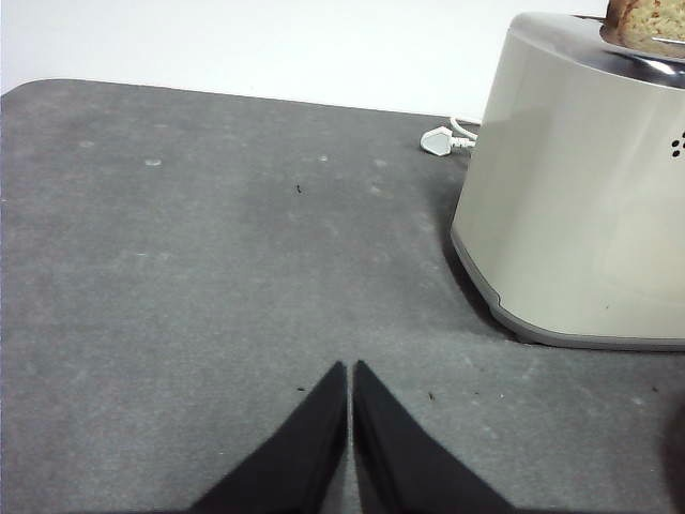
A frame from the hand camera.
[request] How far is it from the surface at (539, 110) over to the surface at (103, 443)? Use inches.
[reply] 11.1 inches or so.
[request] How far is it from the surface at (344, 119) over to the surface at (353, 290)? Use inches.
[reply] 15.2 inches or so.
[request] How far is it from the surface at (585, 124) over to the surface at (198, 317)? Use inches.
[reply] 9.7 inches or so.
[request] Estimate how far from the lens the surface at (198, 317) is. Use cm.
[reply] I'd say 30.9 centimetres.
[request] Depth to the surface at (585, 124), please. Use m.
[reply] The surface at (585, 124) sits about 0.244 metres away.
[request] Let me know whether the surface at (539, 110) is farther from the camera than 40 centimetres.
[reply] Nope.
